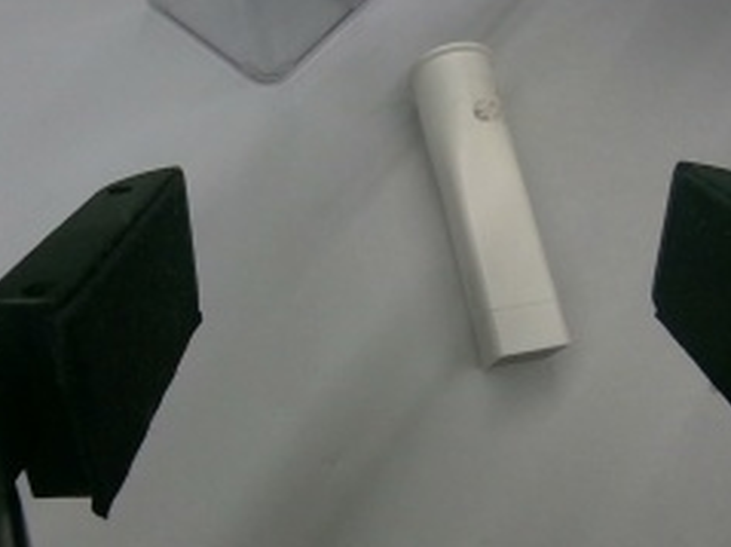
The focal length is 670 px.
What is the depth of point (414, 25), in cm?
22.4
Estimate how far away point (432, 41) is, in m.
0.221
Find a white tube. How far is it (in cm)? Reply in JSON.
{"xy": [518, 325], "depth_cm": 16.5}
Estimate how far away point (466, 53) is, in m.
0.189
